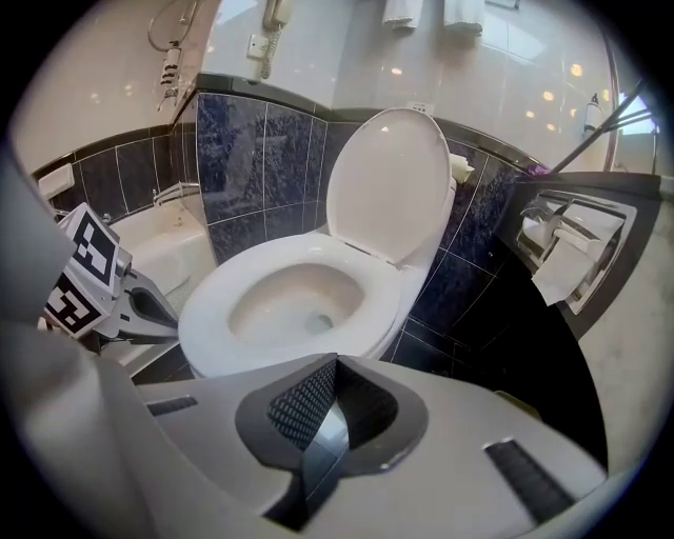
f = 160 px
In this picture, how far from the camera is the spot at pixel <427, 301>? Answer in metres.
0.716 m
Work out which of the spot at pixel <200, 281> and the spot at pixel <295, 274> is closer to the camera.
The spot at pixel <295, 274>
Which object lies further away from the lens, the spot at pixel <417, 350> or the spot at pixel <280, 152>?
The spot at pixel <417, 350>
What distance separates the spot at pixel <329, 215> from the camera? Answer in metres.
0.504 m
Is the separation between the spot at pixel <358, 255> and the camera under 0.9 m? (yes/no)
Yes
